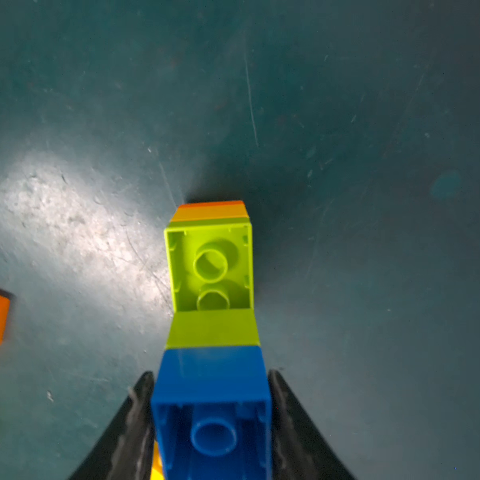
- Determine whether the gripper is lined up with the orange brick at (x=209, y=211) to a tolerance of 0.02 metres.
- no
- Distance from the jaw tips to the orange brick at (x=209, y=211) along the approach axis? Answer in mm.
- 48 millimetres
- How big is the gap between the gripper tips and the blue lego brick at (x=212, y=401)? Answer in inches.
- 1.1 inches
